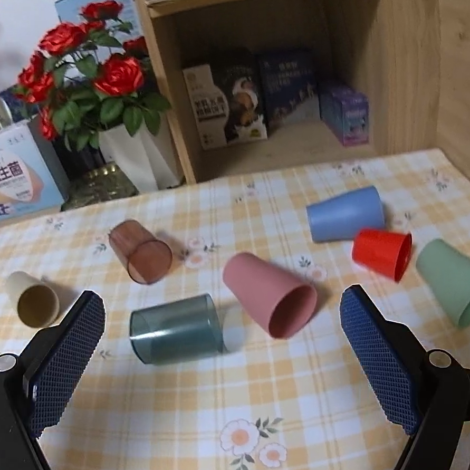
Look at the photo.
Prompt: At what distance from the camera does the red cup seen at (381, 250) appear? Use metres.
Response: 0.360 metres

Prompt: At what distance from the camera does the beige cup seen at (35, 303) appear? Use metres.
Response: 0.432 metres

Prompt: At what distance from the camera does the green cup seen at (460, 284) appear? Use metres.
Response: 0.278 metres

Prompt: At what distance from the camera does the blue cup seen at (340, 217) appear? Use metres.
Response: 0.423 metres

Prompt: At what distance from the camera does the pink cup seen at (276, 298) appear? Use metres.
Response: 0.316 metres

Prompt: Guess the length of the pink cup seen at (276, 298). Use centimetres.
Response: 12.0 centimetres

